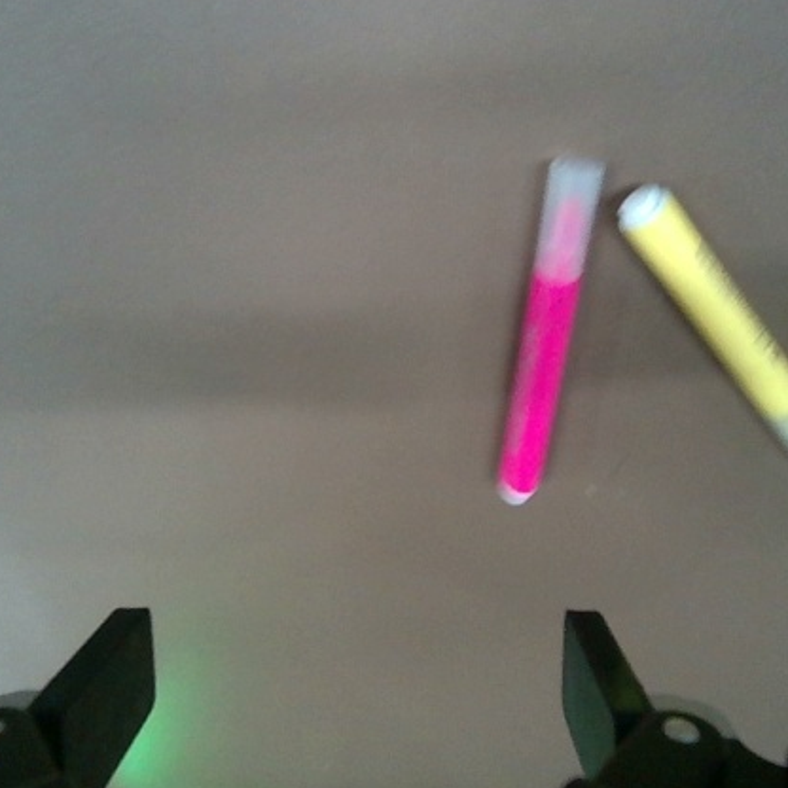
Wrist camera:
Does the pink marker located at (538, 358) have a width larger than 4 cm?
No.
